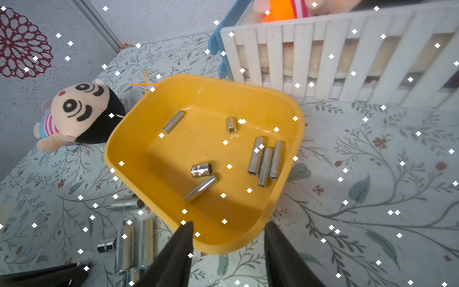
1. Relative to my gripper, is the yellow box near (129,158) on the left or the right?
left
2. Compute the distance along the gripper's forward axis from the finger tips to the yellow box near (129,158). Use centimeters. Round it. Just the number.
15
